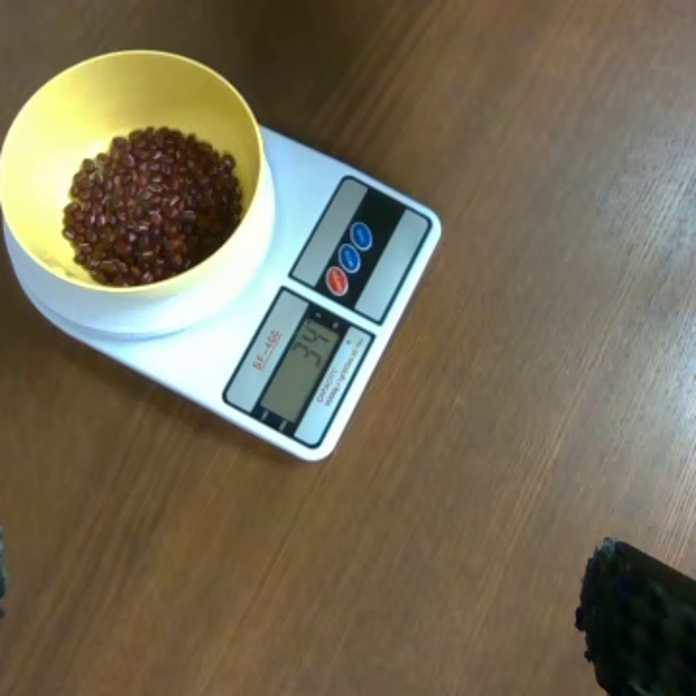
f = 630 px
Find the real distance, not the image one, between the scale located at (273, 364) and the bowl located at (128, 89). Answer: 15.5 cm
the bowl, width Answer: 11.9 cm
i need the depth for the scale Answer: 32.3 cm
